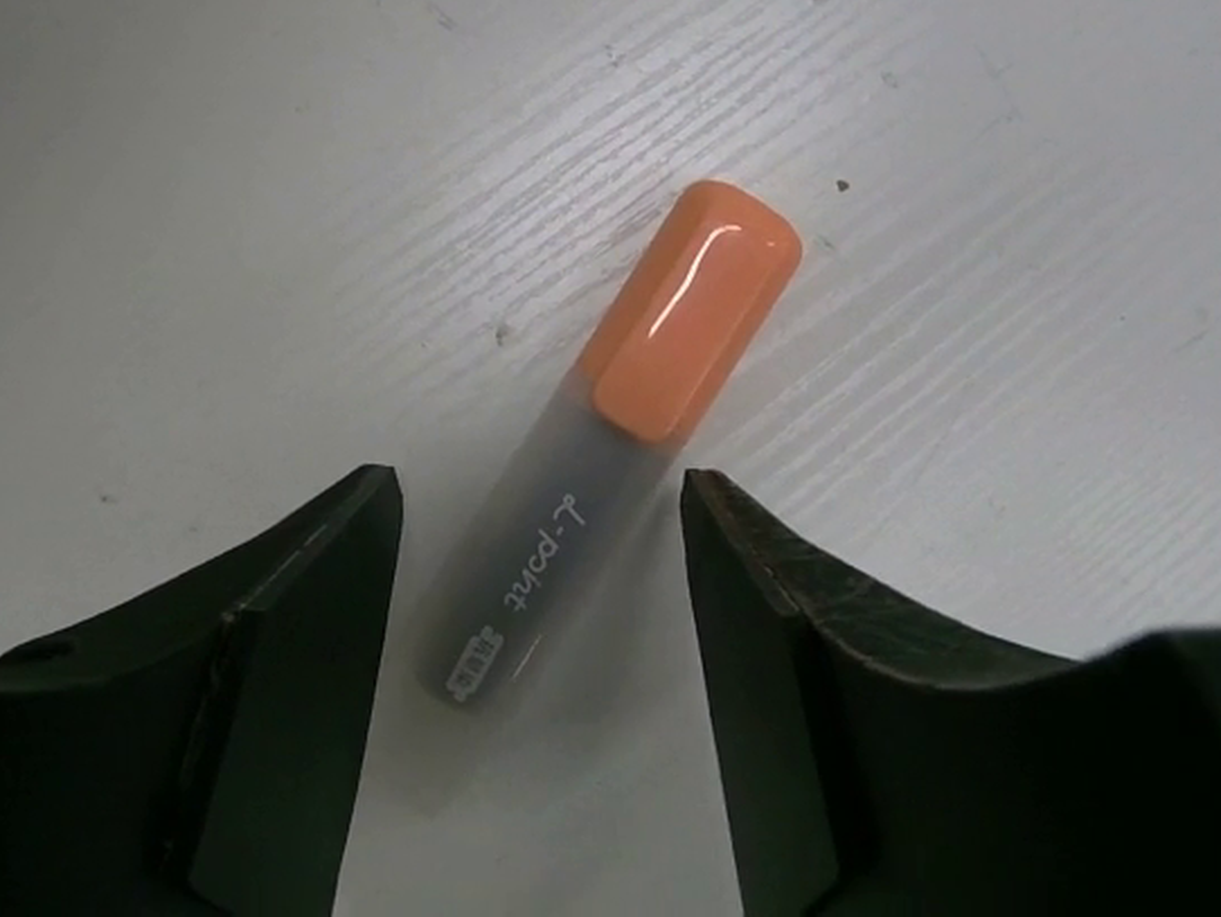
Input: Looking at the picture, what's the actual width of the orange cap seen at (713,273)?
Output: about 2.2 cm
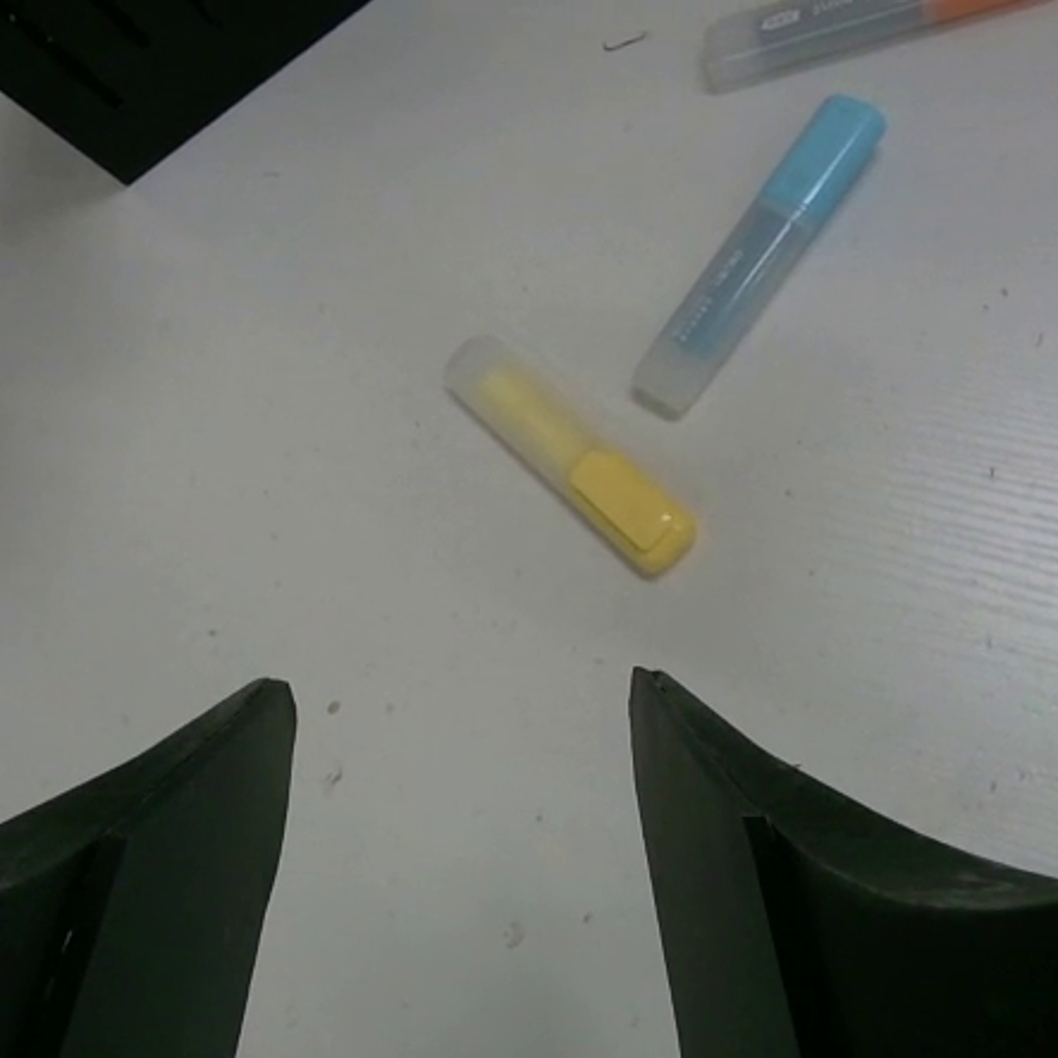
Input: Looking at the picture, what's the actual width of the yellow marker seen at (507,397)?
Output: about 2.4 cm
